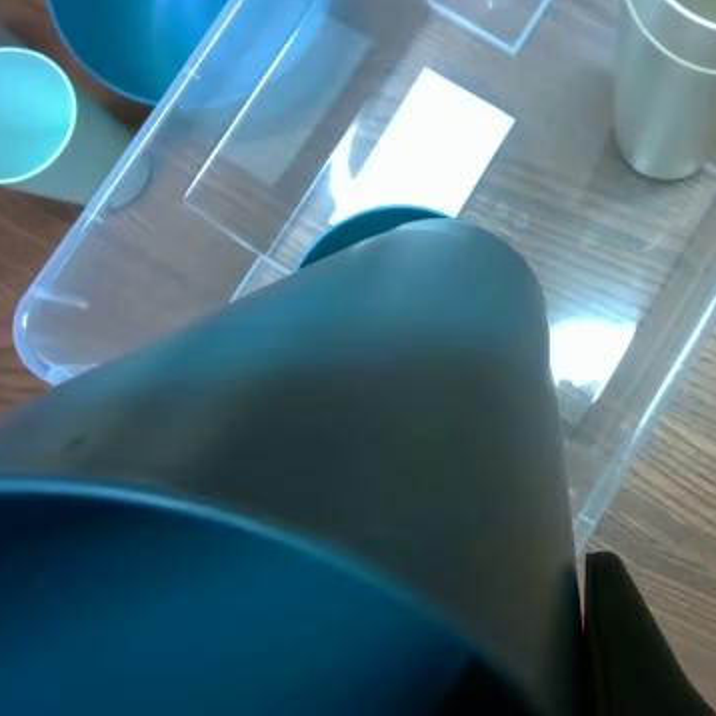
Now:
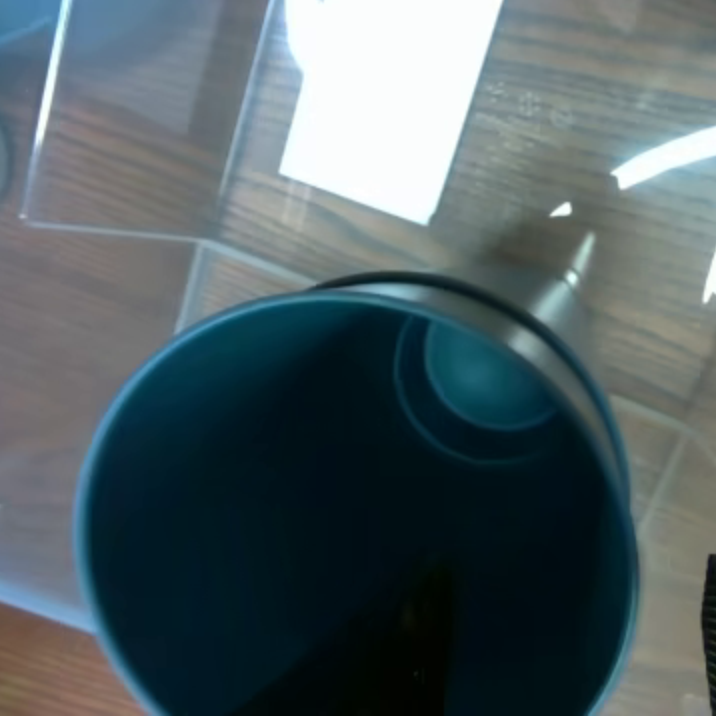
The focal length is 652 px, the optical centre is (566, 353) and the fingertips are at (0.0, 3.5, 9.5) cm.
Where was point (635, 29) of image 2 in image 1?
[582, 182]
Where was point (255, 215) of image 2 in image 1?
[300, 246]
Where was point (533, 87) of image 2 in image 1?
[506, 201]
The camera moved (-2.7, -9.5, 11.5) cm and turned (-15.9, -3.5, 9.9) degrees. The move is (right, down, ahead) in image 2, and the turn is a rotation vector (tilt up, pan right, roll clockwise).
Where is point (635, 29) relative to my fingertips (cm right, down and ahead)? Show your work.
Match in image 1: (582, 182)
Lens distortion: small
With the camera's turn undone = (582, 182) rotated by (15.9, 3.5, -9.9) degrees = (576, -36)
Shift in y = -36 - 29 = -65 px
Pixels from centre = -36 - 353 = -389 px
Depth = (focal length × move down - pixels from centre × move ahead) / shift = (652 × (-9.5) - (-389) × 11.5) / (-65) = (-6194 - (-4473.5)) / (-65) = -1720.5 / (-65) = 26.5 cm
Right of the camera = (x - centre x) × depth / focal length = (635 - 566) × 26.5 / 652 = 2.8 cm
Down from the camera = (y - centre y) × depth / focal length = (29 - 353) × 26.5 / 652 = -13.2 cm
Offset = (right, down, depth) - fingertips = (2.8, -13.2, 26.5) - (0.0, 3.5, 9.5) = (2.8, -16.7, 17.0) cm
Between the fingers? no
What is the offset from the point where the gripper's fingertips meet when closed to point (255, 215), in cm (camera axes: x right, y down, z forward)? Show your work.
Match in image 1: (300, 246)
Lens distortion: small
With the camera's turn undone = (300, 246) rotated by (15.9, 3.5, -9.9) degrees = (296, 101)
Shift in y = 101 - 215 = -114 px
Pixels from centre = 101 - 353 = -252 px
Depth = (focal length × move down - pixels from centre × move ahead) / shift = (652 × (-9.5) - (-252) × 11.5) / (-114) = (-6194 - (-2898)) / (-114) = -3296 / (-114) = 28.9 cm
Right of the camera = (x - centre x) × depth / focal length = (255 - 566) × 28.9 / 652 = -13.8 cm
Down from the camera = (y - centre y) × depth / focal length = (215 - 353) × 28.9 / 652 = -6.1 cm
Offset = (right, down, depth) - fingertips = (-13.8, -6.1, 28.9) - (0.0, 3.5, 9.5) = (-13.8, -9.6, 19.4) cm
Between the fingers? no
